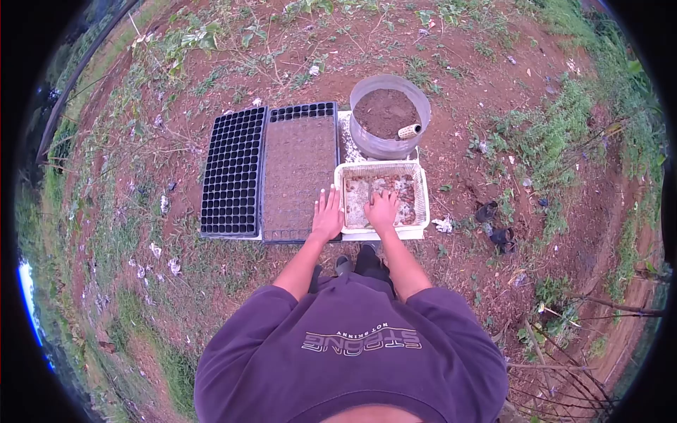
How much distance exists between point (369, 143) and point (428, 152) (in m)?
1.054

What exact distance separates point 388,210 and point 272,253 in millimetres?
1130

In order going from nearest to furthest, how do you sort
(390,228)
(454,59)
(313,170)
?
1. (390,228)
2. (313,170)
3. (454,59)

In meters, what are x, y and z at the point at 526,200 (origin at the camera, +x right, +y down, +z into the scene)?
(1.442, -0.105, 1.296)

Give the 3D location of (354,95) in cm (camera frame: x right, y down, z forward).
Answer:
(2.1, -35.6, 58.5)

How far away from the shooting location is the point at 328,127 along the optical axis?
73.7 cm

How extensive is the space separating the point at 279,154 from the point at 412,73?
4.807 ft

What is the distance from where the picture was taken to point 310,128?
0.740 m

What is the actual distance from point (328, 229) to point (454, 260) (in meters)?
1.150

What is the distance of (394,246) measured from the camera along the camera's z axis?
20.12 inches

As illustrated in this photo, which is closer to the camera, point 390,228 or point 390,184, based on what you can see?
point 390,228

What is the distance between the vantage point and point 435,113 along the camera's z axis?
4.973 feet

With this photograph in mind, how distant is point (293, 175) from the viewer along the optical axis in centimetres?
71.5

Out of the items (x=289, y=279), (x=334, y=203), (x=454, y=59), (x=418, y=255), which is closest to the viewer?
(x=289, y=279)

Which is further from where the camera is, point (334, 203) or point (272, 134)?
point (272, 134)

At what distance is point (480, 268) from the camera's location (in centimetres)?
134.1

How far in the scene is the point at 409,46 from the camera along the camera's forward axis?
1623 mm

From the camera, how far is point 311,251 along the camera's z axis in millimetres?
509

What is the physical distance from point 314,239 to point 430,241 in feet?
3.524

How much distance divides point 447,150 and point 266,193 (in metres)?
1.386

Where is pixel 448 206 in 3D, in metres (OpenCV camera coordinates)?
(0.718, -0.045, 1.417)

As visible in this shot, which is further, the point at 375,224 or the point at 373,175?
the point at 373,175

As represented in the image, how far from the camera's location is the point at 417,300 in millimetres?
343
